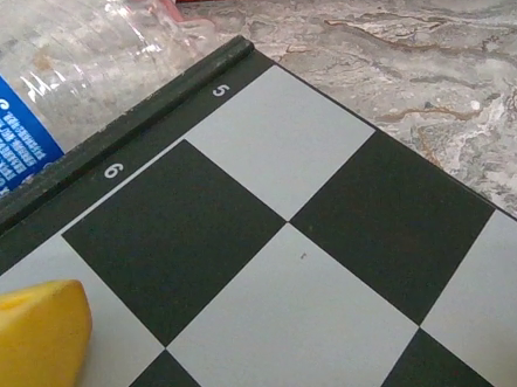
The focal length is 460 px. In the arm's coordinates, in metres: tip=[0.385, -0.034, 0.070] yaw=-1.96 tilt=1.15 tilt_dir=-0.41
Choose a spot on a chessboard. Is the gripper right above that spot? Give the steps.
Chessboard: at (268, 255)
Going straight down, the gripper lands at: (313, 319)
Error right in the picture ~ -0.011 m
Error up in the picture ~ 0.015 m
Picture right, in the arm's axes = (cos(yaw), sin(yaw)) = (cos(-1.96), sin(-1.96)) = (-0.379, -0.925)
Picture up, in the arm's axes = (-sin(yaw), cos(yaw)) = (0.925, -0.379)
Move = error right * picture right + error up * picture up = -0.011 * (-0.379, -0.925) + 0.015 * (0.925, -0.379) = (0.018, 0.004) m
Target = tip + move = (0.385, -0.034) + (0.018, 0.004) = (0.403, -0.030) m
Length of the move = sqrt(0.018**2 + 0.004**2) = 0.018 m
Lined up (within 0.02 m)? 0.018 < 0.02, so yes
